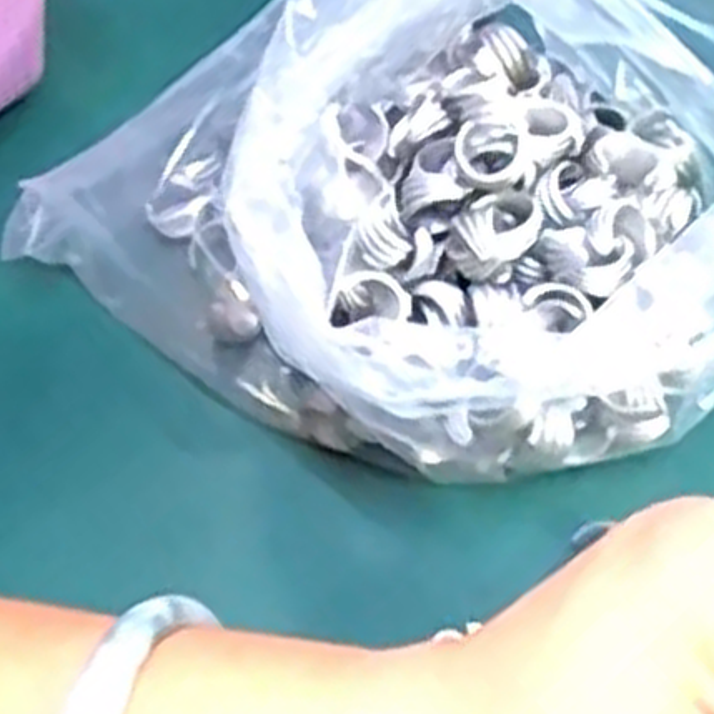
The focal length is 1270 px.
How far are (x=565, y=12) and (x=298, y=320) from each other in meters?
0.104

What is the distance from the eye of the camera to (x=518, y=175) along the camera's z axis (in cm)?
32.8

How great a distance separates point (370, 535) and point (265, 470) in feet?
0.113

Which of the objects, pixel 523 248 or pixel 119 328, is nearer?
pixel 523 248

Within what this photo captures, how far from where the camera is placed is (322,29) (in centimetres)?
32.5

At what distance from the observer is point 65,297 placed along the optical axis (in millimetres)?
382

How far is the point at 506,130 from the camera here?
0.331m

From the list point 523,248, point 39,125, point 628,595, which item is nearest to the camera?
point 628,595

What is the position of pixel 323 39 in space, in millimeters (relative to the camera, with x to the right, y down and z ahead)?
(-9, -82, 327)

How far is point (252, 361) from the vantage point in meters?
0.374

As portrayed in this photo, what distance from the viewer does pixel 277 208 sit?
31.6 cm

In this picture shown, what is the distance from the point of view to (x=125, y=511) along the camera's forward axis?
0.349m

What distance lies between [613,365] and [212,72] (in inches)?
5.65

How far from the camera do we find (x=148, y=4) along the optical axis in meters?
0.478

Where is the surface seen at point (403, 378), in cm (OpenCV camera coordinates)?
(1.1, 0.5, 29.9)

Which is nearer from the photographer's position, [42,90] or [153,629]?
[153,629]

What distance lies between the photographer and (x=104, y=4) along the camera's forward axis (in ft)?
1.546

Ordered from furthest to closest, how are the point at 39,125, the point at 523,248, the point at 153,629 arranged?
the point at 39,125 > the point at 523,248 > the point at 153,629

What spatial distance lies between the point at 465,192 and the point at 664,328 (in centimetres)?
6.3

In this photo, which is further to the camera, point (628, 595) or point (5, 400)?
point (5, 400)

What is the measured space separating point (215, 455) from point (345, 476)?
1.45 inches

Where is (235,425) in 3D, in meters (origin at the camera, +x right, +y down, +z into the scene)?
(-0.034, 0.019, 0.357)

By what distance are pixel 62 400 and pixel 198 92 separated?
0.321 ft
